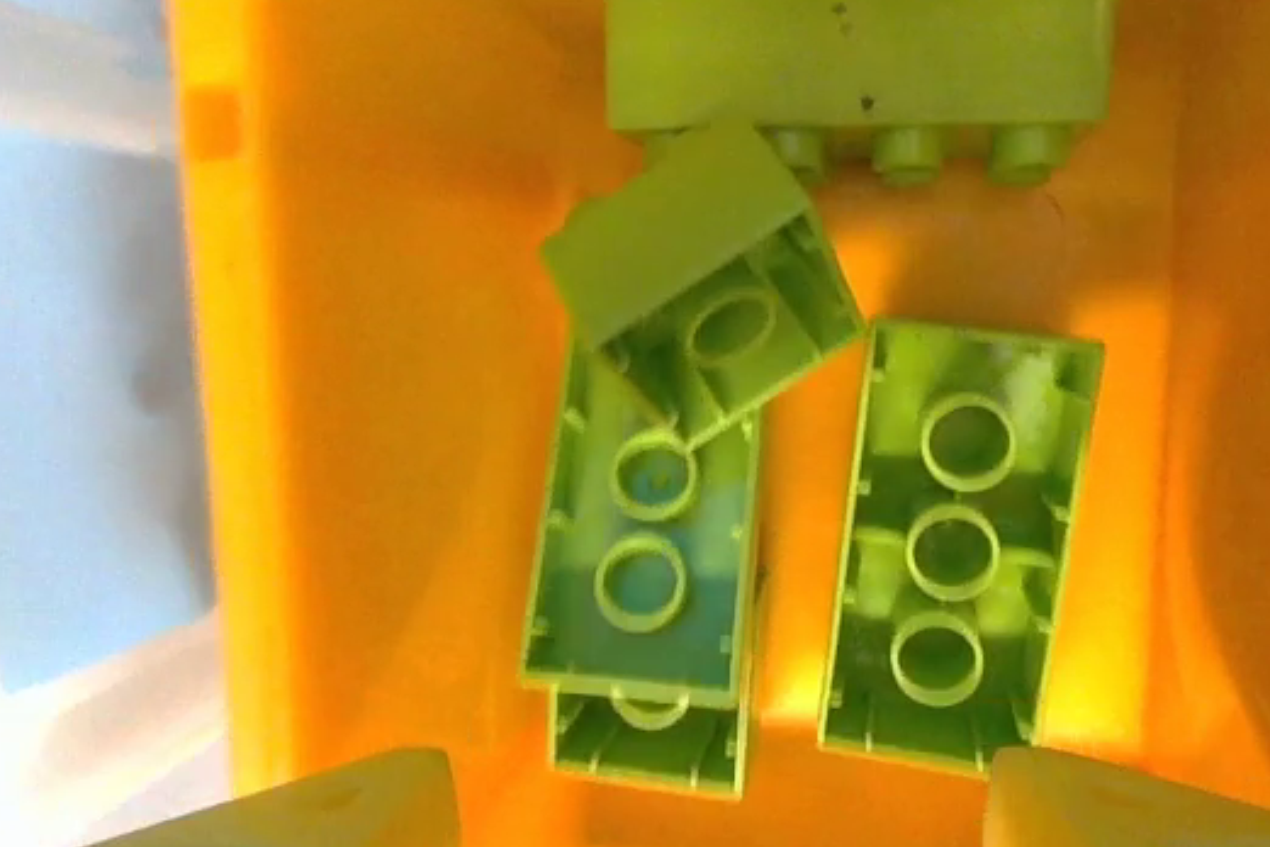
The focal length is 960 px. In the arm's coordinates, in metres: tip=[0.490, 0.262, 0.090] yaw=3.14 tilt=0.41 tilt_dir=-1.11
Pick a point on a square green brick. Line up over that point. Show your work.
Square green brick: at (697, 278)
Going straight down, the gripper lands at: (797, 606)
Error right in the image ≈ -0.006 m
Error up in the image ≈ 0.052 m
Image right, in the arm's axes = (cos(yaw), sin(yaw)) = (cos(3.14), sin(3.14)) = (-1.000, 0.002)
Image up, in the arm's axes = (-sin(yaw), cos(yaw)) = (-0.002, -1.000)
Move = error right · image right + error up · image up = -0.006 · (-1.000, 0.002) + 0.052 · (-0.002, -1.000) = (0.006, -0.052) m
Goal = tip + move = (0.490, 0.262) + (0.006, -0.052) = (0.496, 0.210) m
Distance to move = √(0.006² + (-0.052)²) = 0.052 m
Lined up to begin with (within 0.02 m)? 0.052 ≥ 0.02, so no
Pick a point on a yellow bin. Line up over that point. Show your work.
Yellow bin: at (1261, 230)
Going straight down, the gripper lands at: (797, 606)
Error right in the image ≈ 0.057 m
Error up in the image ≈ 0.056 m
Image right, in the arm's axes = (cos(yaw), sin(yaw)) = (cos(3.14), sin(3.14)) = (-1.000, 0.002)
Image up, in the arm's axes = (-sin(yaw), cos(yaw)) = (-0.002, -1.000)
Move = error right · image right + error up · image up = 0.057 · (-1.000, 0.002) + 0.056 · (-0.002, -1.000) = (-0.057, -0.056) m
Goal = tip + move = (0.490, 0.262) + (-0.057, -0.056) = (0.433, 0.206) m
Distance to move = √((-0.057)² + (-0.056)²) = 0.080 m
Lined up to begin with (within 0.02 m)? 0.080 ≥ 0.02, so no
